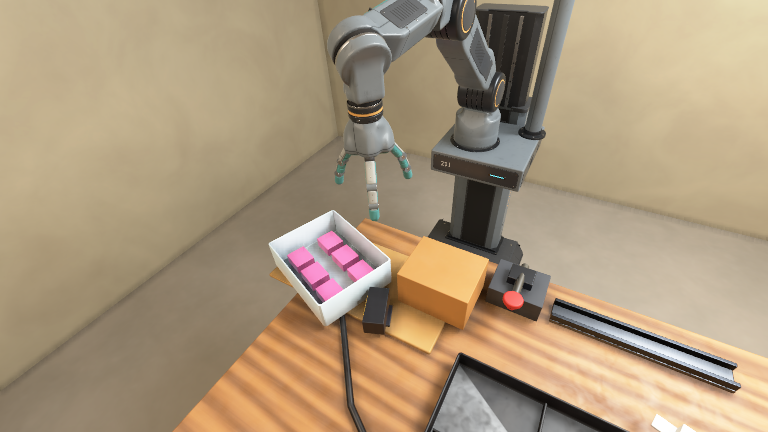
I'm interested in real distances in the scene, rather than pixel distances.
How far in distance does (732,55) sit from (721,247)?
3.375ft

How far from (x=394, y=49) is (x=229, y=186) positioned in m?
2.051

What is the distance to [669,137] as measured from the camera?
1939 millimetres

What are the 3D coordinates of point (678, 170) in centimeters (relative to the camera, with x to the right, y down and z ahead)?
(169.3, -26.2, 201.2)

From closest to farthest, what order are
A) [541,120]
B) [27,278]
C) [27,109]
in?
[541,120] < [27,109] < [27,278]

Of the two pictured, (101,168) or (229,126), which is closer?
(101,168)

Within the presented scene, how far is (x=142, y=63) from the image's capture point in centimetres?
167.4

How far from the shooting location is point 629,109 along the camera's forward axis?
195.6 centimetres

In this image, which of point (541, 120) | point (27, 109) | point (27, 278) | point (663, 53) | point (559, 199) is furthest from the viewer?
point (559, 199)

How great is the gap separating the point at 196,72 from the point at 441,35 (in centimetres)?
169.5

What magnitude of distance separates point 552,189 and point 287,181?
1946 mm

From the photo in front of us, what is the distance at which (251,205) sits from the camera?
249.7cm

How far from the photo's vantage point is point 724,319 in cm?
164.4

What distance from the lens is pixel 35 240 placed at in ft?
4.976

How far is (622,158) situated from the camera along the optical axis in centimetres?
212.3

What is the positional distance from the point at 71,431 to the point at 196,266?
2.907 feet

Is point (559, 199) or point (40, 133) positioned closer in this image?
point (40, 133)

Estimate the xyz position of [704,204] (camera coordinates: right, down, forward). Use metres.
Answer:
(1.876, -0.067, 2.048)

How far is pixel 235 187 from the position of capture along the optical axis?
7.785ft

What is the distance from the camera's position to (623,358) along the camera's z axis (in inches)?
30.96

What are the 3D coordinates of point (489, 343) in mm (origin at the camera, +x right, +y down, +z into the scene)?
(250, 303, 830)

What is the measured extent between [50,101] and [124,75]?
1.024ft

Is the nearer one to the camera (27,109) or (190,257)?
(27,109)
